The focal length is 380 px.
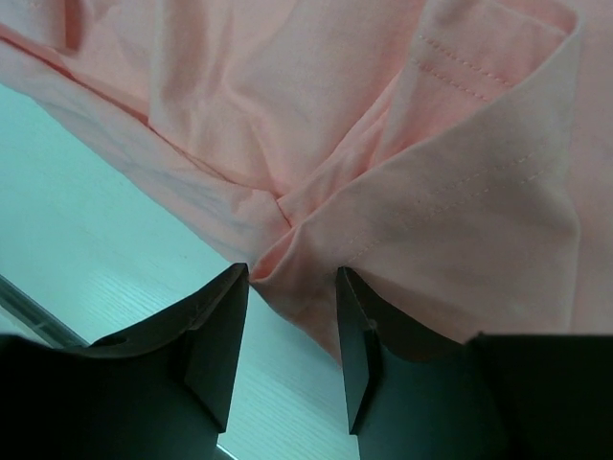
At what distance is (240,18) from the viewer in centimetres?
14.7

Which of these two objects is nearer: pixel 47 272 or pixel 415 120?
pixel 415 120

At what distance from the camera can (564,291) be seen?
12.1 cm

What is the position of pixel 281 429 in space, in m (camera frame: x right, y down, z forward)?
(-0.014, 0.108, 0.208)

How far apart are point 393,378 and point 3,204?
12.48 inches

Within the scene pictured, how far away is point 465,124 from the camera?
10.9 centimetres

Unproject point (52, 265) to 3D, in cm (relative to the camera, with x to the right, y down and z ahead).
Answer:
(-18.2, 2.2, 26.5)

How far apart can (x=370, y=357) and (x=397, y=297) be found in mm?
67

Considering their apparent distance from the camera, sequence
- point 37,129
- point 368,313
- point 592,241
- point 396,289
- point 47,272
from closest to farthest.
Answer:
point 368,313 → point 592,241 → point 396,289 → point 37,129 → point 47,272

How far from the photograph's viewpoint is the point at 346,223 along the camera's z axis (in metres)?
0.139

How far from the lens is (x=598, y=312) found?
0.404 ft

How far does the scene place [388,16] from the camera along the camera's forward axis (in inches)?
4.86

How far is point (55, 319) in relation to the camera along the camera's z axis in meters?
0.289

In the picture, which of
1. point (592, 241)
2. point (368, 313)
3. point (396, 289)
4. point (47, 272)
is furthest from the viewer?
point (47, 272)

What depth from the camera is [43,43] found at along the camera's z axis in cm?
18.9

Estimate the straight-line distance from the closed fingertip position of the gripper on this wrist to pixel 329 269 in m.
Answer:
0.016

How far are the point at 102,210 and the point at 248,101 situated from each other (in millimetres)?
124

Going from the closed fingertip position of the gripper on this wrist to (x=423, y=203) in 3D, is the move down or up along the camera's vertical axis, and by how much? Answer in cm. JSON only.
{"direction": "up", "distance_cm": 2.7}

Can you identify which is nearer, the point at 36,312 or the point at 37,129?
the point at 37,129

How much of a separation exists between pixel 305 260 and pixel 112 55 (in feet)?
0.462

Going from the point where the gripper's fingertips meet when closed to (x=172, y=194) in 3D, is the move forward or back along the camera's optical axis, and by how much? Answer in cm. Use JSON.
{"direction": "forward", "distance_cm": 2.6}

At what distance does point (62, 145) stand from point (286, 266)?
167 mm

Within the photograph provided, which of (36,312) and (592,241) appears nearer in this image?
(592,241)

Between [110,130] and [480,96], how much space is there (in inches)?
6.32

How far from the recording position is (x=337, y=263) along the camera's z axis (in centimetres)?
14.8

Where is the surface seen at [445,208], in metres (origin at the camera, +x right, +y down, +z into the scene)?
(0.046, -0.009, 0.125)

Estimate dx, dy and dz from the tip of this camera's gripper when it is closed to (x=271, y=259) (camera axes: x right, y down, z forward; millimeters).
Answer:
(-8, -7, 5)
